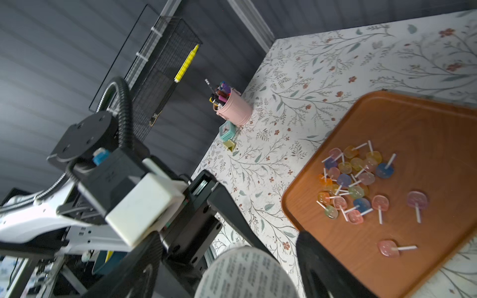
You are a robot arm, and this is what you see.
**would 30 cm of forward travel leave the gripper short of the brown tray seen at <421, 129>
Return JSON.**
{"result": false}

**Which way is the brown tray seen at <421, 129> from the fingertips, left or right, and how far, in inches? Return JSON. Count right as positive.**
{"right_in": 12}

